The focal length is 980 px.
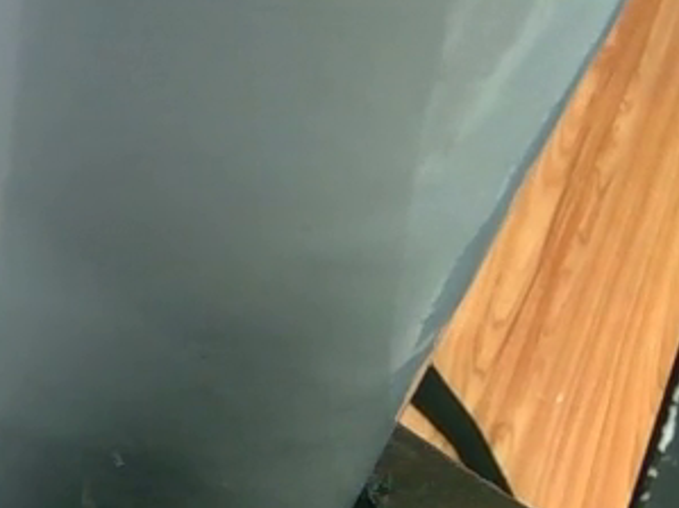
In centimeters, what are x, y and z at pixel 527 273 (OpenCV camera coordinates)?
(8.1, 0.8, 46.0)

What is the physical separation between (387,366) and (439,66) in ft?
0.089

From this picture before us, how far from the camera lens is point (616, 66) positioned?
1.702 feet

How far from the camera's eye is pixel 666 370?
1.494 feet

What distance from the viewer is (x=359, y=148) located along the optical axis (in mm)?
57

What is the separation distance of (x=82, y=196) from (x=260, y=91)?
1.3cm

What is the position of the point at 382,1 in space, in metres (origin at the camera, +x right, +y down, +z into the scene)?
(0.002, -0.013, 0.051)

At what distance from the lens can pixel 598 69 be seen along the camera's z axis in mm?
516

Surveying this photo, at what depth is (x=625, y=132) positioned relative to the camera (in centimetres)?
50.2

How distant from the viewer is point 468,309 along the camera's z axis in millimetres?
449

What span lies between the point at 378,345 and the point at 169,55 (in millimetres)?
29

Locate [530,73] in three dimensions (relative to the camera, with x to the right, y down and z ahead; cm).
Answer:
(1.1, -1.0, 6.0)

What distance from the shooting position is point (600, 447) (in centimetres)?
43.4

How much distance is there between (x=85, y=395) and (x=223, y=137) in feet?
0.081

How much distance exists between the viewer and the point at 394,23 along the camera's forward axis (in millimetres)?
52

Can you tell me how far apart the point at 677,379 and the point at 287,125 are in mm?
431

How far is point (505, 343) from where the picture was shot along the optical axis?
44.5 centimetres

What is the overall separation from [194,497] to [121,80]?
39mm
